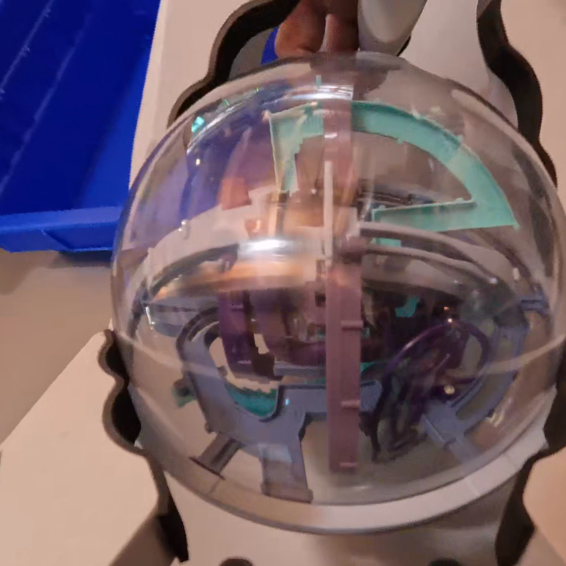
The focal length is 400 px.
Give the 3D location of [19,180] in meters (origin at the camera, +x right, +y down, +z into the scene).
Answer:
(-0.197, -0.071, 0.364)

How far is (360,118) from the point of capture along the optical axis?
10.8 centimetres

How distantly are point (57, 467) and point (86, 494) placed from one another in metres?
0.011

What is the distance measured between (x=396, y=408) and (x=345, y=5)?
16.8cm

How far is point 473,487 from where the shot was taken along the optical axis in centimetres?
9.1

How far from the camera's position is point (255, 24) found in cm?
15.1

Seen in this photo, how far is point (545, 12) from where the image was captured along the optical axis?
0.428ft

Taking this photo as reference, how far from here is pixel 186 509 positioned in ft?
0.710

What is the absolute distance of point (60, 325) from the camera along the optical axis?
0.334 metres

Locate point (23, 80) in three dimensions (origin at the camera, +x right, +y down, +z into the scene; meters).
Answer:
(-0.194, -0.148, 0.381)

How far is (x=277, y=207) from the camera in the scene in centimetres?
10.0

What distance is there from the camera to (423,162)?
0.102m

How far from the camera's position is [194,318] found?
10.1cm

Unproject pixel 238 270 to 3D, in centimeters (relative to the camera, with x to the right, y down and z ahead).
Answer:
(-0.9, -0.1, 9.7)
